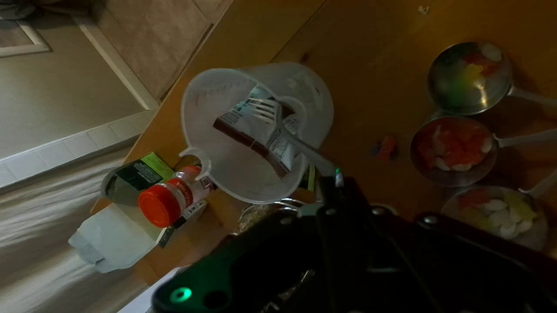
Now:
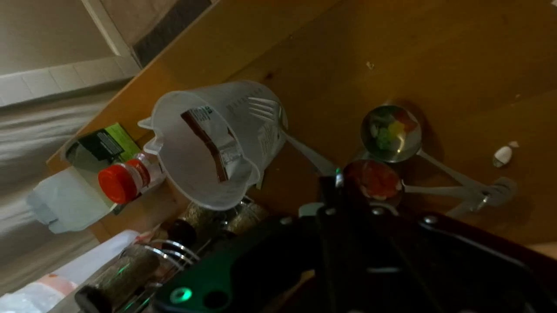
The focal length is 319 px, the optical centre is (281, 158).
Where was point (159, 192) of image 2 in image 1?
[204, 220]
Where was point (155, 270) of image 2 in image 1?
hidden
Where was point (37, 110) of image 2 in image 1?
[79, 169]
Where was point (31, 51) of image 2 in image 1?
[70, 117]
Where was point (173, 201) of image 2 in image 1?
[220, 226]
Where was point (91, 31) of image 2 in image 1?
[121, 90]
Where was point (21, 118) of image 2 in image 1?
[65, 178]
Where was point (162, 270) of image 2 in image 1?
hidden
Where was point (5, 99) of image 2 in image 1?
[50, 164]
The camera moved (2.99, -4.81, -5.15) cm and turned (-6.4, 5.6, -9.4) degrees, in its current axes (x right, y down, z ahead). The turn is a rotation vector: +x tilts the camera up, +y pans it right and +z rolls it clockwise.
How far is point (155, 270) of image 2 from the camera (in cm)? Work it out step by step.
Match in image 1: hidden, so can't triangulate
Estimated depth: about 40.2 cm
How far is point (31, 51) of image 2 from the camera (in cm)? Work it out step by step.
Match in image 1: (70, 117)
Lens distortion: small
Corrected for the turn = (70, 117) rotated by (6.4, -5.6, 9.4) degrees = (29, 35)
Disparity in y = 35 - 51 = -16 px
Pixels from centre = 35 - 158 = -123 px
Depth = (focal length * move down - pixels from centre * move ahead) / disparity = (319 * (-4.81) - (-123) * (-5.15)) / (-16) = (-1534.39 - 633.45) / (-16) = -2167.84 / (-16) = 135.5 cm
